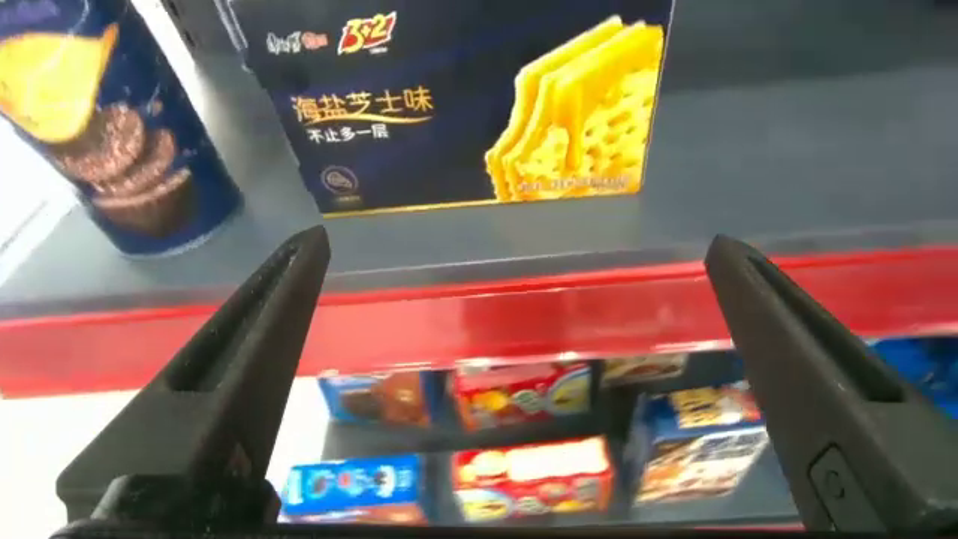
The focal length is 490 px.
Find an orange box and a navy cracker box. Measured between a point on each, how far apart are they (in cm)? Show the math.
Orange box: pixel (536, 478), depth ≈ 45.9 cm
Navy cracker box: pixel (464, 102), depth ≈ 19.7 cm
Offset across the image ≈ 26.7 cm
Depth offset = 45.9 - 19.7 = 26.2 cm
Total distance = √(offset across the image² + depth offset²) = √(26.7² + 26.2²) = 37.4 cm
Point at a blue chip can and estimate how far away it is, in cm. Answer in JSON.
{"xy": [95, 102], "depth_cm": 18.7}
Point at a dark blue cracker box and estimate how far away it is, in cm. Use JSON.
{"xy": [367, 491], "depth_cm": 45.4}
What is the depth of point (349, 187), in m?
0.230
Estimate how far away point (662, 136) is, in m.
0.270
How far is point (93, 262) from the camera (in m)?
0.232
